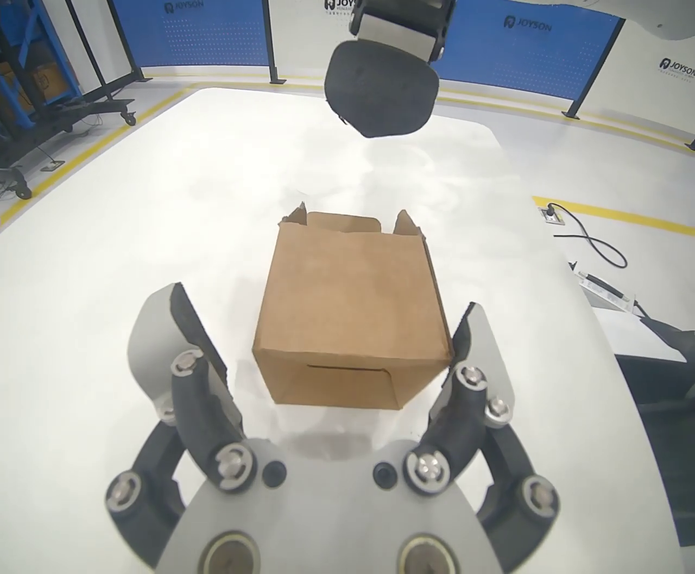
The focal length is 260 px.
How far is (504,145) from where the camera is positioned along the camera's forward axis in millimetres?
1820

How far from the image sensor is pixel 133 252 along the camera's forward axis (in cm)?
23.4

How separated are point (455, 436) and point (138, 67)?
13.324ft

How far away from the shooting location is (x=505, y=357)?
19.1cm

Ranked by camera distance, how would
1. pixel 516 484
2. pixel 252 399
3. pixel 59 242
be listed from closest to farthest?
pixel 516 484 < pixel 252 399 < pixel 59 242

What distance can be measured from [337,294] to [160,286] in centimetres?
17.4

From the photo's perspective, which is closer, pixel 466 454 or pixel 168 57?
pixel 466 454

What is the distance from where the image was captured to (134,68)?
2537 millimetres

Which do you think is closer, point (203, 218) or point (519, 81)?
point (203, 218)

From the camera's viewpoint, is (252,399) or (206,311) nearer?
(252,399)

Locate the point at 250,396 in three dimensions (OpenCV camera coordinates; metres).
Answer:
(-0.052, 0.066, 0.163)

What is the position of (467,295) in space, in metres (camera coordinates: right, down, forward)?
(0.119, 0.003, 0.225)

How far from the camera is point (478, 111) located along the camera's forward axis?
2.255m

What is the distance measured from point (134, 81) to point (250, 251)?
3.866 meters

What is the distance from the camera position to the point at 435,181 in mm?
341

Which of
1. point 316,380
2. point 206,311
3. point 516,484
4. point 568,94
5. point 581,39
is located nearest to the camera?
point 516,484

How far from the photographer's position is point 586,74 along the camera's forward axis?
2085mm

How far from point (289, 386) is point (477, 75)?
10.922 feet

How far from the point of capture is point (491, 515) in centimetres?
6.0

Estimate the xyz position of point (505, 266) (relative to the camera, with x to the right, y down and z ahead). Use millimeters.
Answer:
(172, -25, 251)

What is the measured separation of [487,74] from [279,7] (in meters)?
1.964

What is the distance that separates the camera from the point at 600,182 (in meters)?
1.568

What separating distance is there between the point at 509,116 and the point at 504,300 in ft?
9.642
